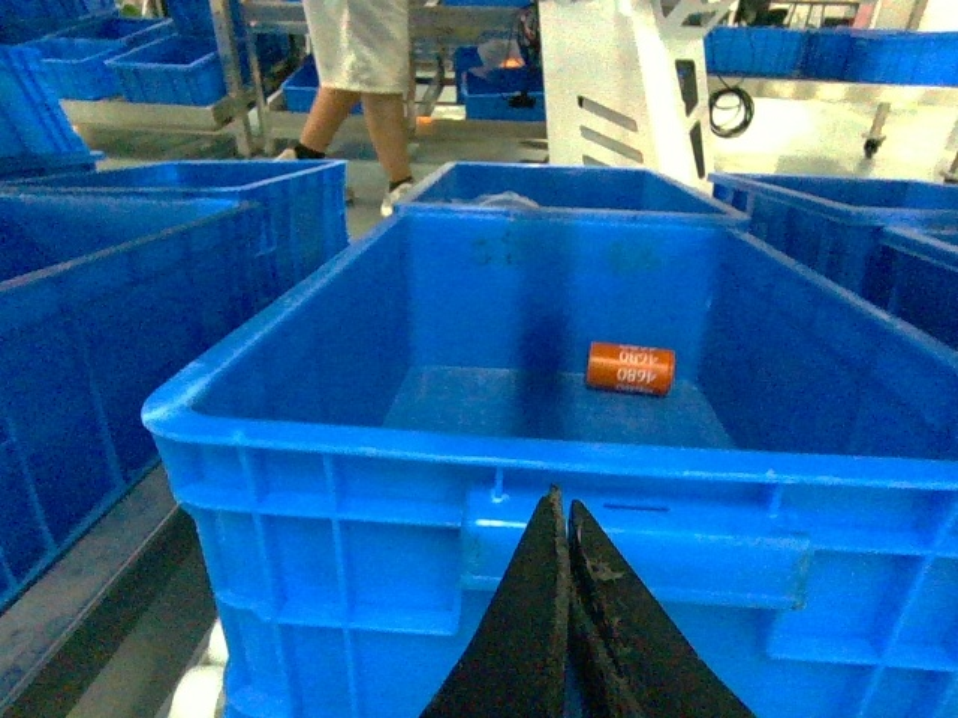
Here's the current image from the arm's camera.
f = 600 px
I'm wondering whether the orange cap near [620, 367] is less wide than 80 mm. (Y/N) Y
